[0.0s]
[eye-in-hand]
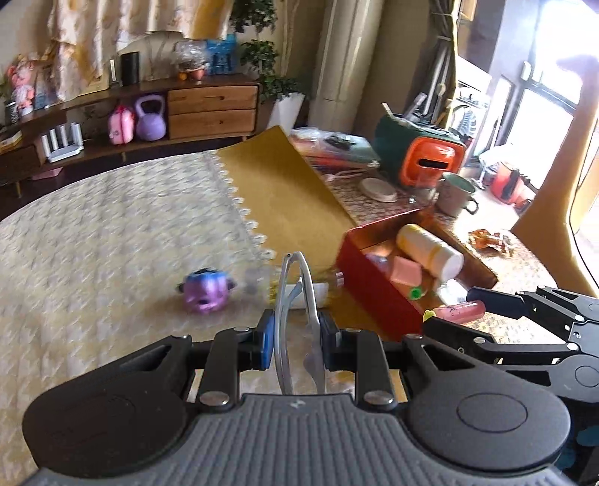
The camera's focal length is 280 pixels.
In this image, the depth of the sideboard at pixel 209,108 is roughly 135.6 centimetres.
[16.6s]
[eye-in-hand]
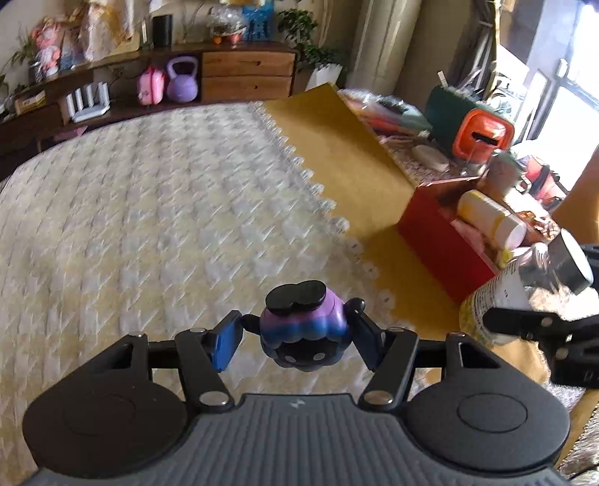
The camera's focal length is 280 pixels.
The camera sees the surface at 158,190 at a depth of 31.8 centimetres.
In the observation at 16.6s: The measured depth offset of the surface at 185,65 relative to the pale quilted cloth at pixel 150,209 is 88.9 centimetres.
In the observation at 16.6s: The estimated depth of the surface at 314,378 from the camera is 20.0 centimetres.
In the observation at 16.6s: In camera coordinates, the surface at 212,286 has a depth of 24.2 centimetres.
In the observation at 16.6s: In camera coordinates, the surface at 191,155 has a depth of 37.7 centimetres.
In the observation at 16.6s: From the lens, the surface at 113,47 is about 101.9 centimetres away.
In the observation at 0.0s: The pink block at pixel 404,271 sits 38.1 centimetres from the camera.
